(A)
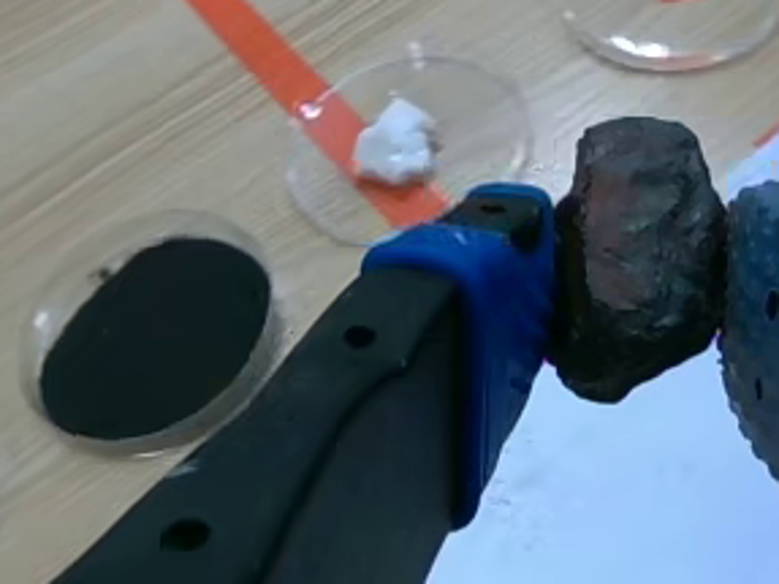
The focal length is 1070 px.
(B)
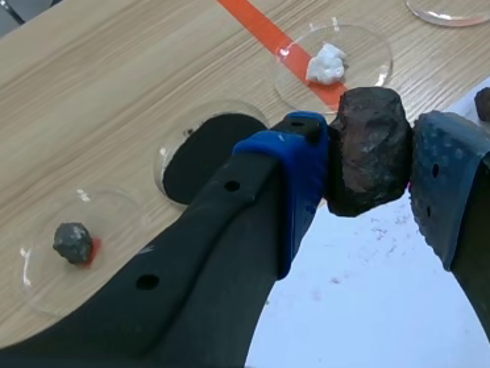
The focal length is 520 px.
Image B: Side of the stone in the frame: right.
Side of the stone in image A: right.
